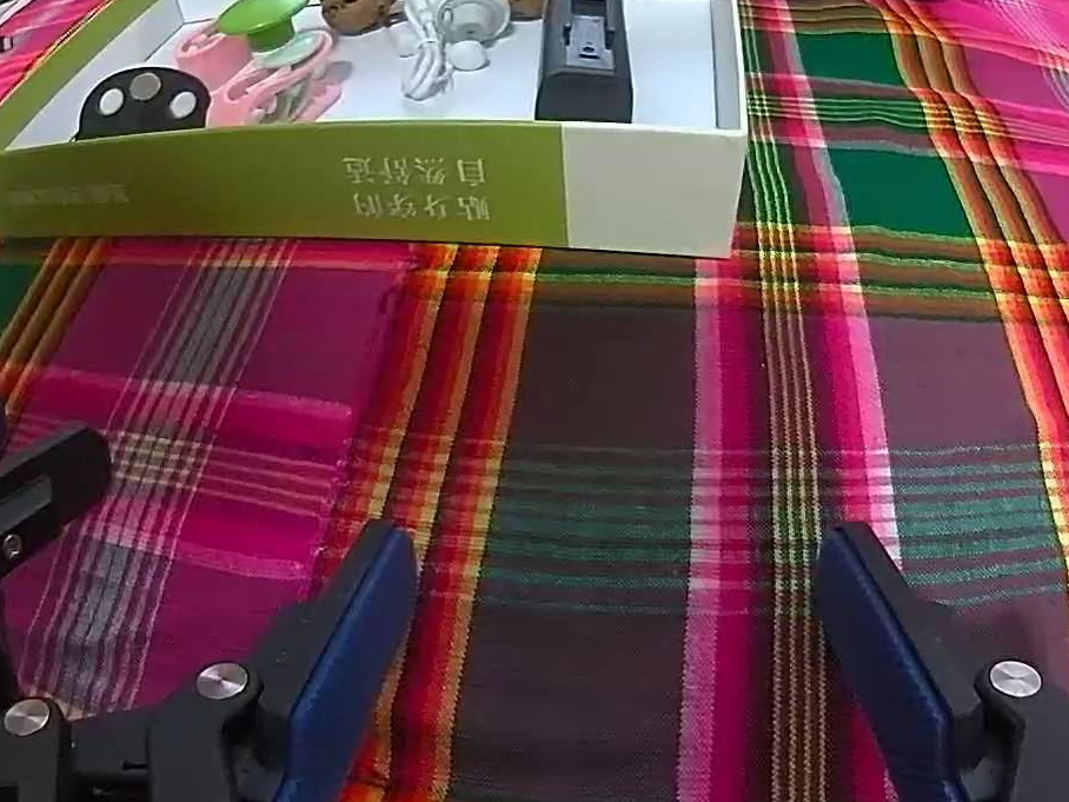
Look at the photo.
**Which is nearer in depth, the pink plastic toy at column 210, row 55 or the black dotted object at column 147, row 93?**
the black dotted object

